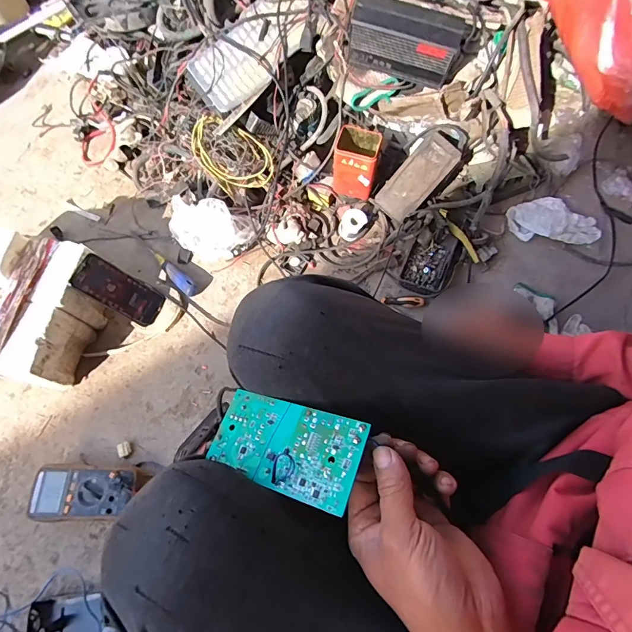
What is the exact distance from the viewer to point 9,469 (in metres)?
0.76

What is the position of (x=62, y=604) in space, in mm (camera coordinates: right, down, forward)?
(-409, 467, 645)

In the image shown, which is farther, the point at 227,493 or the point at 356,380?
the point at 356,380

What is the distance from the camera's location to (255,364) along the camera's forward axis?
1.067ft

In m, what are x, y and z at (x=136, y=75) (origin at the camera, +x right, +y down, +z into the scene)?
(-0.478, -0.642, 1.090)

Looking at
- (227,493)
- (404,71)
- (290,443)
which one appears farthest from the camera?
(404,71)

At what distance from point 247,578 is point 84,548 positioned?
62.0cm

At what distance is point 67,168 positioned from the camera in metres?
1.05

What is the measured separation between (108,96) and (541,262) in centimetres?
115.4

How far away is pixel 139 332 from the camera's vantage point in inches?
33.20

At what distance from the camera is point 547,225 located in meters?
0.82

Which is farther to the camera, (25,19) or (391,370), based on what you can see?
(25,19)

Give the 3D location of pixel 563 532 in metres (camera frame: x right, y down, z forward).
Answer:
(0.179, 0.157, 0.282)

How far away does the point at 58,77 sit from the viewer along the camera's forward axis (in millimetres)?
1208

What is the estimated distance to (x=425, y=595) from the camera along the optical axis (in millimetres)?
228

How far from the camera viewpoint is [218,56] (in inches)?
33.37

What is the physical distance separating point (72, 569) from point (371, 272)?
76.8 centimetres

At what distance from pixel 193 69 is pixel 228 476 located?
0.88m

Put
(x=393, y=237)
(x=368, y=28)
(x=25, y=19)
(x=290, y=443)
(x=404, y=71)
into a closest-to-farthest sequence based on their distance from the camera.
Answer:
1. (x=290, y=443)
2. (x=368, y=28)
3. (x=404, y=71)
4. (x=393, y=237)
5. (x=25, y=19)

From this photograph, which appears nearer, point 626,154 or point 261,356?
point 261,356

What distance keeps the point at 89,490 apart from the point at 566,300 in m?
0.94

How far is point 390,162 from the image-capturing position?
0.92 metres

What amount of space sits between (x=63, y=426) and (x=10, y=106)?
102.8 cm
